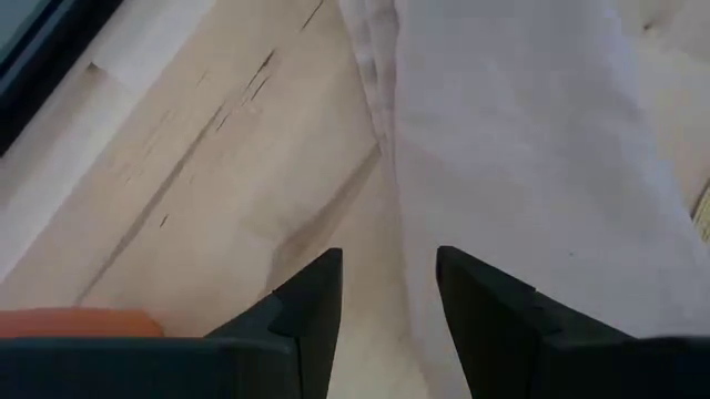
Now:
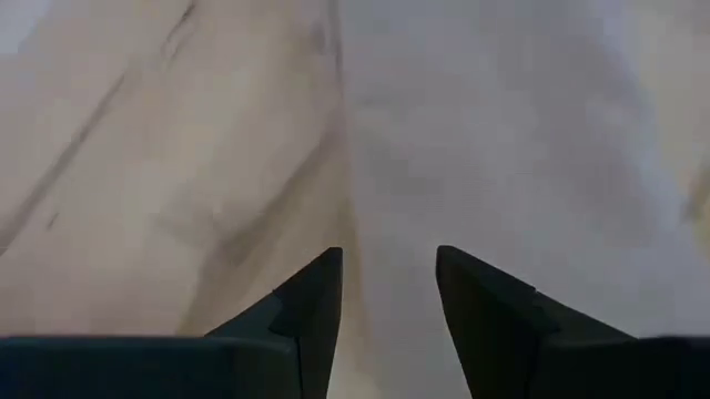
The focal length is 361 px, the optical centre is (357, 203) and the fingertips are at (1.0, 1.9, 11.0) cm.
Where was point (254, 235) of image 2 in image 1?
[313, 231]
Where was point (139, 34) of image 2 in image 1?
[229, 80]
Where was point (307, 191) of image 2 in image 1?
[358, 193]
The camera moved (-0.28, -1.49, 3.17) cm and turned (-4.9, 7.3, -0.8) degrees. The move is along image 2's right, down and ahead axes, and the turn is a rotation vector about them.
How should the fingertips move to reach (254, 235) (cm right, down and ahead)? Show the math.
Same point in image 1: (313, 231)
Lens distortion: small
Corrected for the turn = (313, 231) rotated by (4.9, -7.3, 0.8) degrees = (265, 199)
Shift in y = 199 − 235 = -36 px
Pixels from centre = 199 − 203 = -4 px
Depth = (focal length × move down − pixels from centre × move ahead) / shift = (361 × (-1.49) − (-4) × 3.17) / (-36) = (-537.89 − (-12.68)) / (-36) = -525.21 / (-36) = 14.6 cm
Right of the camera = (x − centre x) × depth / focal length = (254 − 357) × 14.6 / 361 = -4.2 cm
Down from the camera = (y − centre y) × depth / focal length = (235 − 203) × 14.6 / 361 = 1.3 cm
From the fingertips = (right, down, depth) − fingertips = (-4.2, 1.3, 14.6) − (1.0, 1.9, 11.0) = (-5.2, -0.6, 3.6) cm
Is that point where the fingertips would close? no
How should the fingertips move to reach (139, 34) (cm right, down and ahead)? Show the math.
Same point in image 1: (229, 80)
Lens distortion: small
Corrected for the turn = (229, 80) rotated by (4.9, -7.3, 0.8) degrees = (171, 34)
Shift in x = 171 − 139 = 32 px
Pixels from centre = 171 − 357 = -186 px
Depth = (focal length × move right − pixels from centre × move ahead) / shift = (361 × (-0.28) − (-186) × 3.17) / 32 = (-101.08 − (-589.62)) / 32 = 488.54 / 32 = 15.3 cm
Right of the camera ≈ -9.4 cm
Down from the camera ≈ -7.3 cm
From the fingertips = (right, down, depth) − fingertips = (-9.4, -7.3, 15.3) − (1.0, 1.9, 11.0) = (-10.4, -9.2, 4.3) cm
Is that point where the fingertips would close? no
